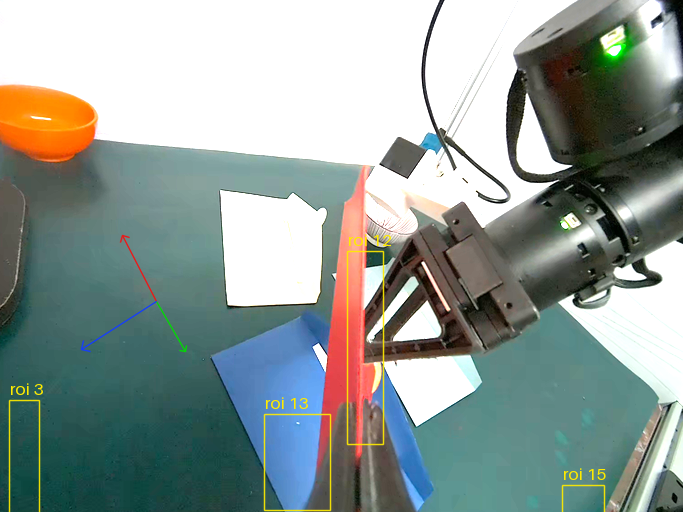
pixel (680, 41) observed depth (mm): 96
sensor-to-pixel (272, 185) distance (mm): 567
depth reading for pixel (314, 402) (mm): 316
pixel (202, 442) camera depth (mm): 264
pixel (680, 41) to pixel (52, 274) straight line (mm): 470
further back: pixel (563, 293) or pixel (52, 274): pixel (52, 274)
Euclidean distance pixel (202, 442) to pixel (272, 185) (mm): 403
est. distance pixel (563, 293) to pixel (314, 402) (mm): 250
